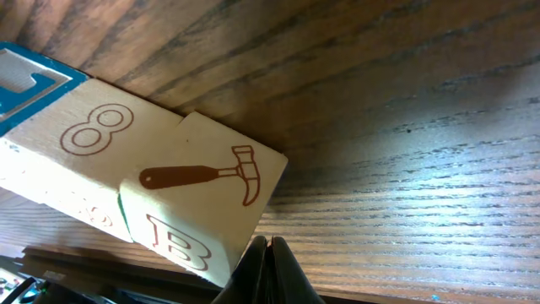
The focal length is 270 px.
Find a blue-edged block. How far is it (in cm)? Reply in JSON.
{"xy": [19, 106], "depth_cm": 7.1}
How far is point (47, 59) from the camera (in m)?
0.08
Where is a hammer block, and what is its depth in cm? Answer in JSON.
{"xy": [196, 191], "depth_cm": 6.5}
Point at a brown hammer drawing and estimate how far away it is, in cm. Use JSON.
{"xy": [160, 177], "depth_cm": 6.6}
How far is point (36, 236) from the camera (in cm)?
28.8
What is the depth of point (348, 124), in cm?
6.5
